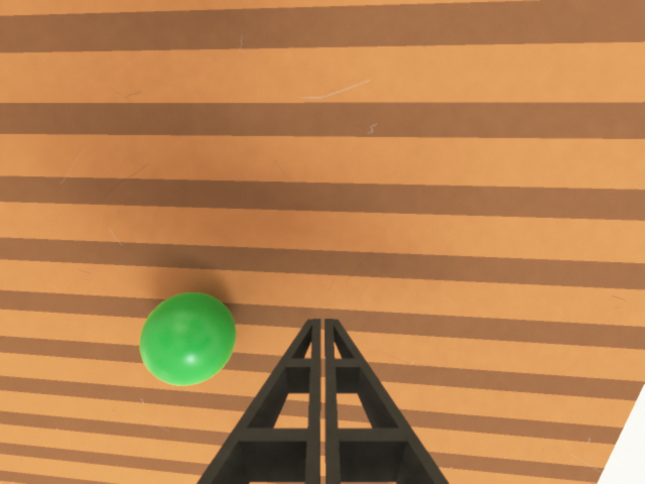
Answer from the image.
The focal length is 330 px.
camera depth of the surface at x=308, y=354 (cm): 13.6
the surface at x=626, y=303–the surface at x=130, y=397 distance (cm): 20.6
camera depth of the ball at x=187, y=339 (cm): 10.3
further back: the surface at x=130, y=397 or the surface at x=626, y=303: surface at x=130, y=397
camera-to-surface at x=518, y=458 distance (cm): 14.6
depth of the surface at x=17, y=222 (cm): 12.6
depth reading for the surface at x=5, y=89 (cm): 10.8
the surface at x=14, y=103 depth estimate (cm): 10.9
